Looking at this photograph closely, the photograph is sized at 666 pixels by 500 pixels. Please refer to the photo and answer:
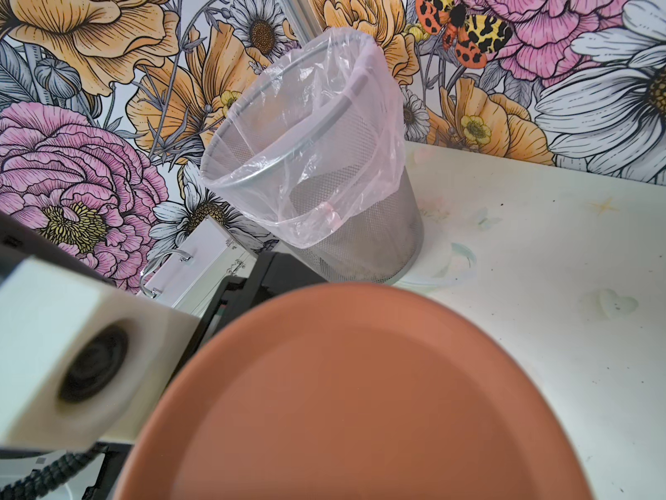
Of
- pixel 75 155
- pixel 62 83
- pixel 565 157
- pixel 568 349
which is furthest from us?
pixel 75 155

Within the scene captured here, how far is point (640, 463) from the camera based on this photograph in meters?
0.228

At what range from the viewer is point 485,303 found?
0.373 meters

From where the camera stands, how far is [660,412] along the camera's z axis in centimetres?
23.8

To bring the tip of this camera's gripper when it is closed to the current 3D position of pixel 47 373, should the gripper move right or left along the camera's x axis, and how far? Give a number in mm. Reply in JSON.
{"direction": "left", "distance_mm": 68}

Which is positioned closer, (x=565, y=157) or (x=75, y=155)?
(x=565, y=157)

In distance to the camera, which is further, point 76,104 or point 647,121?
point 76,104

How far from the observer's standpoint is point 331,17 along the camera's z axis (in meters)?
0.585

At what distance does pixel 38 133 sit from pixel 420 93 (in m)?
0.646

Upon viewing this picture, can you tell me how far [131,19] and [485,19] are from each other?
1.801 feet

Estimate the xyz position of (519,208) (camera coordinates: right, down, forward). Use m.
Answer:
(0.293, -0.060, 0.423)

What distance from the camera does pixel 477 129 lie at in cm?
50.4

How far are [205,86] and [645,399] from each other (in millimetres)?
777

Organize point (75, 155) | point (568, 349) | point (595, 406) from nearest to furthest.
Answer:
point (595, 406)
point (568, 349)
point (75, 155)

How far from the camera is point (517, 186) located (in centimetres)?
44.4

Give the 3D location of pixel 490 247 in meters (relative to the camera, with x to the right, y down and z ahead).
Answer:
(0.241, -0.002, 0.413)

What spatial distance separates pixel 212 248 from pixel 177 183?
0.611 feet

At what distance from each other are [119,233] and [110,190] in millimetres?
79

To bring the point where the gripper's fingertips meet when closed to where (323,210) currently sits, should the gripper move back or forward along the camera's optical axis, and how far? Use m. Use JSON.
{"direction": "forward", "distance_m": 0.222}

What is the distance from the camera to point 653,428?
23.5 cm

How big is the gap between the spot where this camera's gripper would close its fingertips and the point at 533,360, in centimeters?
32.4

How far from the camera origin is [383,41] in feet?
1.717

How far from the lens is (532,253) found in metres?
0.377

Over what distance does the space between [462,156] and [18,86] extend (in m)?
0.724

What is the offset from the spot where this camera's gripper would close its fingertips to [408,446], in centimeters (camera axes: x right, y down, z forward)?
(0.9, -1.6, -3.6)

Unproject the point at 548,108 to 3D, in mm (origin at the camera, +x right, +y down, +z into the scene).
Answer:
(310, -188, 388)

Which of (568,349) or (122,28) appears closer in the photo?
(568,349)
